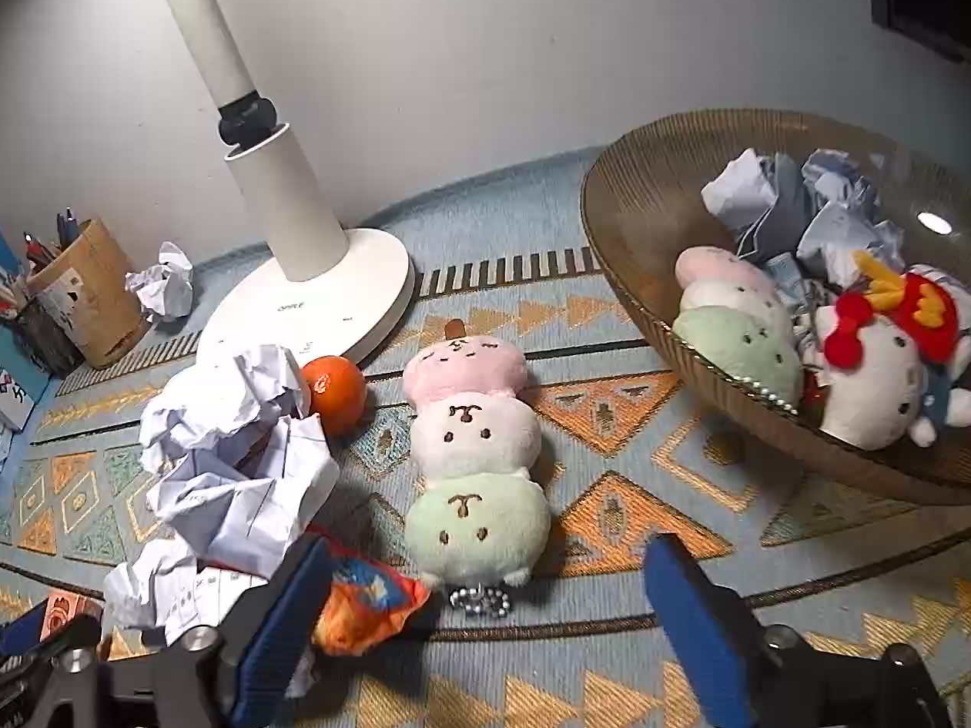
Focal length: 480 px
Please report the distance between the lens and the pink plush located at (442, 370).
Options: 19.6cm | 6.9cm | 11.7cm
19.6cm

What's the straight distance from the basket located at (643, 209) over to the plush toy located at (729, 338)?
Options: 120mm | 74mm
120mm

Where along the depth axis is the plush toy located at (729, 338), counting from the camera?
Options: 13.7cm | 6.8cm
13.7cm

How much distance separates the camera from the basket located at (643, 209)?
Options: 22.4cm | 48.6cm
22.4cm

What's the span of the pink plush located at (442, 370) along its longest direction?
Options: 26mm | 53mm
53mm

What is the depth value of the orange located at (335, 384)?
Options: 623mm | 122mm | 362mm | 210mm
210mm

